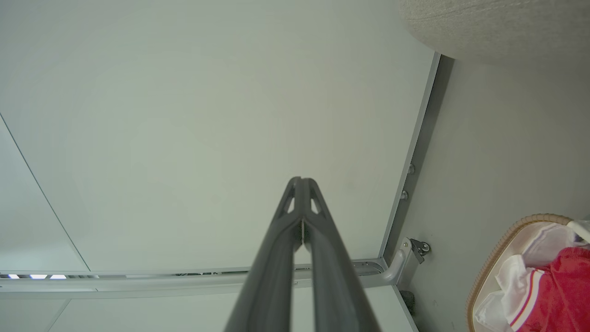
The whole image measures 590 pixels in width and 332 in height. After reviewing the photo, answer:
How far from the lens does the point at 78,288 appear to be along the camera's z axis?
0.73m

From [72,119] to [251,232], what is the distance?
0.61m

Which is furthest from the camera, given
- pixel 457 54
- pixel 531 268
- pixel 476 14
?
pixel 531 268

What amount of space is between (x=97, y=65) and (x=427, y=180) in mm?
974

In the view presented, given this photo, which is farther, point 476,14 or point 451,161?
point 451,161

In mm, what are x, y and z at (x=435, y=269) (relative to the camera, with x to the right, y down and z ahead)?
(446, 326, 703)

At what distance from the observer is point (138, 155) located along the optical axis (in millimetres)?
623

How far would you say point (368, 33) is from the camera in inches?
21.82

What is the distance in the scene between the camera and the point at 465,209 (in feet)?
1.93

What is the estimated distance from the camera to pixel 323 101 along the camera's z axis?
2.057 feet

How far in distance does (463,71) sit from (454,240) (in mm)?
463

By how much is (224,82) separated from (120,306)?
2.529ft

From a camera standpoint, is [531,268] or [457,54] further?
[531,268]

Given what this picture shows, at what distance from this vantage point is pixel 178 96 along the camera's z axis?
0.57m

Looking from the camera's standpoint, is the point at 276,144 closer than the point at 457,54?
No

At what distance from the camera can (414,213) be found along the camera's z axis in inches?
32.17

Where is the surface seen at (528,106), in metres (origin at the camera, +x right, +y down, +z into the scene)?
(0.465, -0.121, 0.428)

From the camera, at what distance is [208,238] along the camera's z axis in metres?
0.79

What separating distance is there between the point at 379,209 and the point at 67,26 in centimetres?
100.4

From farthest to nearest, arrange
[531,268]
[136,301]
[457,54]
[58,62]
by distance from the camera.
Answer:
[136,301], [58,62], [531,268], [457,54]

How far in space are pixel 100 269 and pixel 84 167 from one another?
42.7 centimetres

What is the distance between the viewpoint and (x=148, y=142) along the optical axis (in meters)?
0.61

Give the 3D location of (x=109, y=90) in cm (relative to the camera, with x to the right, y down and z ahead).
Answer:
(-45.2, -18.8, 53.9)
